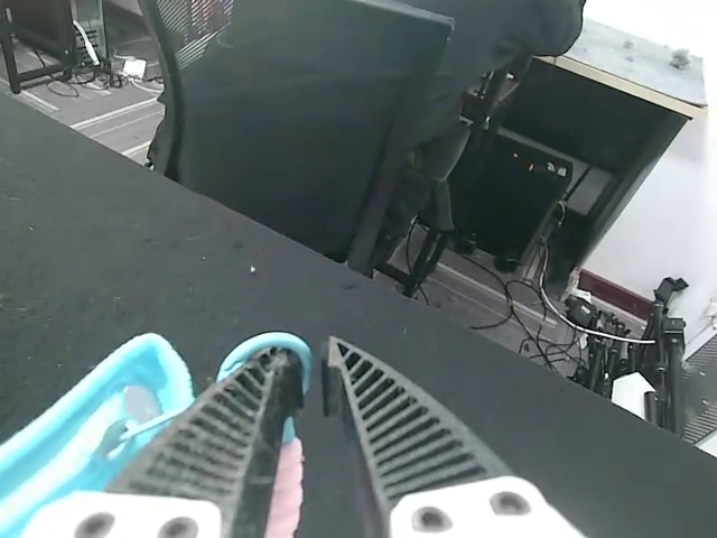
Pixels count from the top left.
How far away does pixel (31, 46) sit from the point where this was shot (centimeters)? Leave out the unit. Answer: 184.0
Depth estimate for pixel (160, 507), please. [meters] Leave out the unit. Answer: 0.074
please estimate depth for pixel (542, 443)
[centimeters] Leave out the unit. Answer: 35.7
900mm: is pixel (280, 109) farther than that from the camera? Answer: no
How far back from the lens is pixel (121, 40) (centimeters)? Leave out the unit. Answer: 208.7
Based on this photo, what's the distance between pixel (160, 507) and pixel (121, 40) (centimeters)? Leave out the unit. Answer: 240.5
